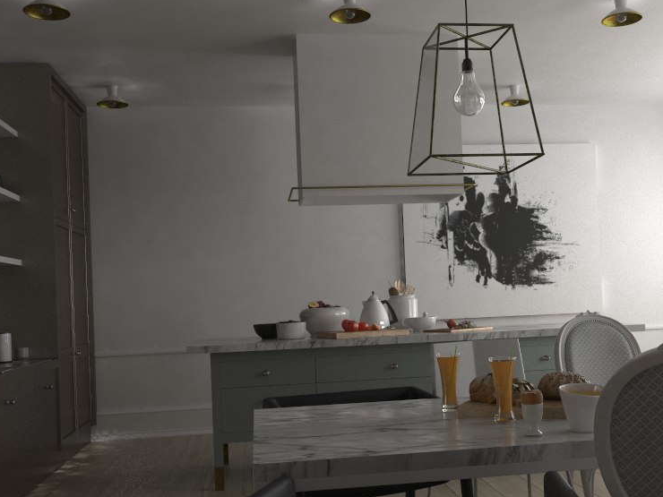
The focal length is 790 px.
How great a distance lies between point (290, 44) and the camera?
4562mm

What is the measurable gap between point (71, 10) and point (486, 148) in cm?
322

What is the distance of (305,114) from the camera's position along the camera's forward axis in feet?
14.3

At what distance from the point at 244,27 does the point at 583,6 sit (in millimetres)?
1768

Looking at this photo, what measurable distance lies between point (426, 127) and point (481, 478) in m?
2.34

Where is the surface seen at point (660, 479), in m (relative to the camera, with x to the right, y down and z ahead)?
(0.58, 0.41, 1.36)

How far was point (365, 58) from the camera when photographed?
4.41 meters

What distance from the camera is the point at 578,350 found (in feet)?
10.0

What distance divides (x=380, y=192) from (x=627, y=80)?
7.55 ft

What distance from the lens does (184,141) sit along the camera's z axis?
588cm

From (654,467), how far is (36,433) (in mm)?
3564

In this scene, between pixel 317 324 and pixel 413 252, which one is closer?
pixel 317 324

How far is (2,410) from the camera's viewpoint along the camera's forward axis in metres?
3.66

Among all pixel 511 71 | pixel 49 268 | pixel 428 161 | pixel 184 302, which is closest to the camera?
pixel 428 161

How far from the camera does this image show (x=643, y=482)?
1.38 m

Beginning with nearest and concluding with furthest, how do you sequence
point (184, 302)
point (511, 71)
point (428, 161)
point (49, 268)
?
1. point (428, 161)
2. point (49, 268)
3. point (511, 71)
4. point (184, 302)

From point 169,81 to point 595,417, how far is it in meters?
4.34

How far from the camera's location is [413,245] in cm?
594

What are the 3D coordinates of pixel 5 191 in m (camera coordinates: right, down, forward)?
(-1.77, -0.31, 4.46)

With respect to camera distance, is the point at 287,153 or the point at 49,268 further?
the point at 287,153

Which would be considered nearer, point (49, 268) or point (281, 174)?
point (49, 268)

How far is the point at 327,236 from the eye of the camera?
5.93m

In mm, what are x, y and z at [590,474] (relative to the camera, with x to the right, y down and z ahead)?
(886, 771, 2642)
